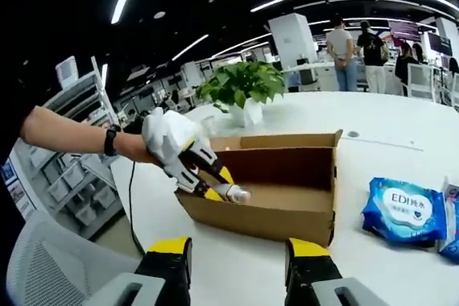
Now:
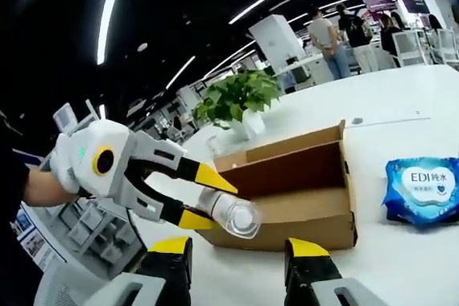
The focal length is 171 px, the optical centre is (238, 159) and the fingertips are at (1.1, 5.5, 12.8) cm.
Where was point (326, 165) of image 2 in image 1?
[316, 167]
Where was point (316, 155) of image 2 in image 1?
[308, 156]
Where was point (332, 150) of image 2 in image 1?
[324, 154]
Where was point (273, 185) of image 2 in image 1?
[262, 174]
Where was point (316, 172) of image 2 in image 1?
[305, 171]
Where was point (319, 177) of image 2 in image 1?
[307, 175]
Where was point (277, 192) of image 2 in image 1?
[265, 180]
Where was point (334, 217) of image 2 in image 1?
[316, 214]
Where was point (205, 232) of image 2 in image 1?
[188, 206]
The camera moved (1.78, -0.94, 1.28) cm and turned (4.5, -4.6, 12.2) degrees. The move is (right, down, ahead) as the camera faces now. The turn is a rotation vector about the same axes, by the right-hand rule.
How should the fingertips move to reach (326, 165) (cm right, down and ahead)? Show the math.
Same point in image 1: (316, 167)
Lens distortion: small
With the camera's turn undone = (316, 167) rotated by (-4.5, 4.6, -12.2) degrees = (335, 162)
Parallax in x = 335 - 326 = 9 px, too small to triangulate
Depth: about 29.1 cm
Right of the camera: about 16.6 cm
Down from the camera: about 1.0 cm
Offset = (right, down, depth) - fingertips = (16.6, 1.0, 29.1) - (1.1, 5.5, 12.8) = (15.5, -4.5, 16.3) cm
Between the fingers? no
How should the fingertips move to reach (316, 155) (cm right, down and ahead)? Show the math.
Same point in image 1: (308, 156)
Lens distortion: small
With the camera's turn undone = (308, 156) rotated by (-4.5, 4.6, -12.2) degrees = (323, 153)
Parallax in x = 323 - 316 = 7 px, too small to triangulate
Depth: about 29.1 cm
Right of the camera: about 14.3 cm
Down from the camera: about -0.8 cm
Offset = (right, down, depth) - fingertips = (14.3, -0.8, 29.1) - (1.1, 5.5, 12.8) = (13.2, -6.3, 16.3) cm
Between the fingers? no
